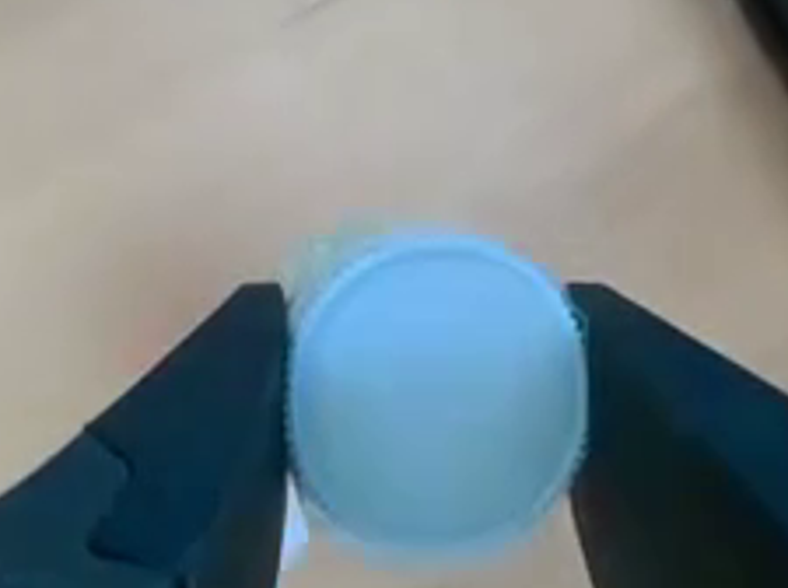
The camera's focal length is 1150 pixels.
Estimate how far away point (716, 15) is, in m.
0.20
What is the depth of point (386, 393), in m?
0.09
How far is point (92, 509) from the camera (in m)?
0.06
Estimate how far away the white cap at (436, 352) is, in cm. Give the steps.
True size: about 2.6 cm
Edge pixels: (436, 229), (436, 561)
Size in pixels = 561 - 229 = 332 px
Distance = focal length * true size / size in pixels = 1150 * 2.6 / 332 = 9.0 cm
